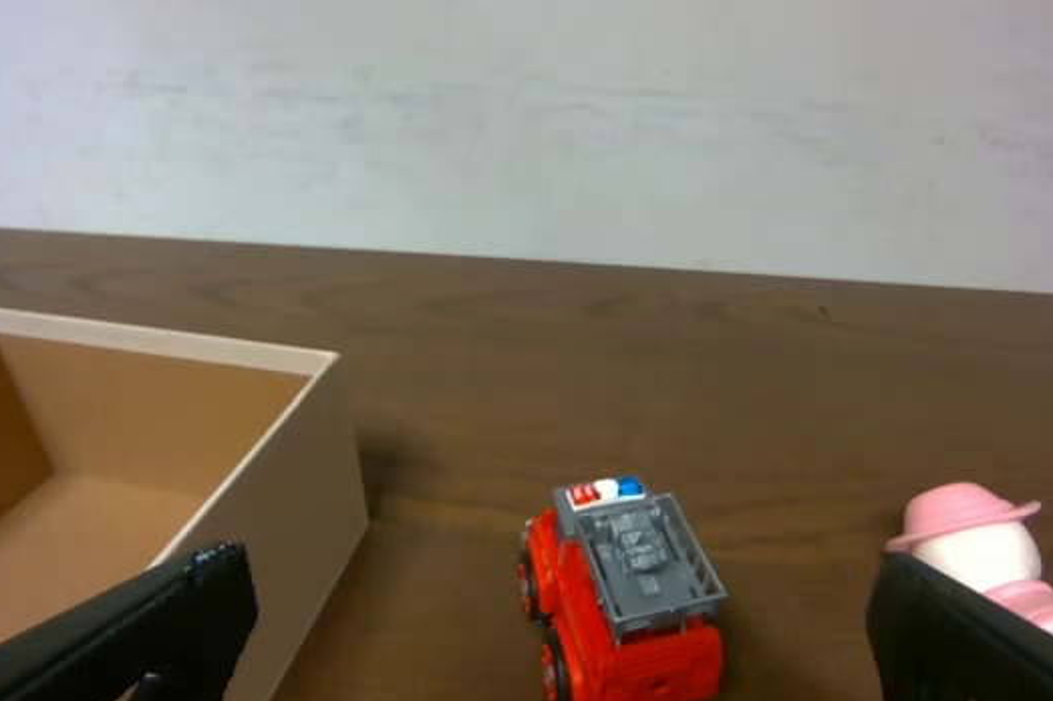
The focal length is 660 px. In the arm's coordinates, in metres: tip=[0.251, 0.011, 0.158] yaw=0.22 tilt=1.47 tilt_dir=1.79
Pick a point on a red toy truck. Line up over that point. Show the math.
Red toy truck: at (623, 601)
Spot straight below the gripper: below the image
Error right in the image ≈ 0.022 m
Error up in the image ≈ 0.084 m
Image right, in the arm's axes = (cos(yaw), sin(yaw)) = (cos(0.22), sin(0.22)) = (0.976, 0.218)
Image up, in the arm's axes = (-sin(yaw), cos(yaw)) = (-0.218, 0.976)
Move = error right * image right + error up * image up = 0.022 * (0.976, 0.218) + 0.084 * (-0.218, 0.976) = (0.003, 0.087) m
Goal = tip + move = (0.251, 0.011) + (0.003, 0.087) = (0.254, 0.098) m
Length of the move = sqrt(0.003^2 + 0.087^2) = 0.087 m
Lined up to begin with (within 0.02 m)? 0.087 >= 0.02, so no
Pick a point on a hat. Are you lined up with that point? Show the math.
Hat: at (959, 510)
Spot straight below the gripper: below the image
Error right in the image ≈ 0.176 m
Error up in the image ≈ 0.151 m
Image right, in the arm's axes = (cos(yaw), sin(yaw)) = (cos(0.22), sin(0.22)) = (0.976, 0.218)
Image up, in the arm's axes = (-sin(yaw), cos(yaw)) = (-0.218, 0.976)
Move = error right * image right + error up * image up = 0.176 * (0.976, 0.218) + 0.151 * (-0.218, 0.976) = (0.139, 0.186) m
Goal = tip + move = (0.251, 0.011) + (0.139, 0.186) = (0.390, 0.197) m
Length of the move = sqrt(0.139^2 + 0.186^2) = 0.232 m
Lined up (within 0.02 m)? 0.232 >= 0.02, so no
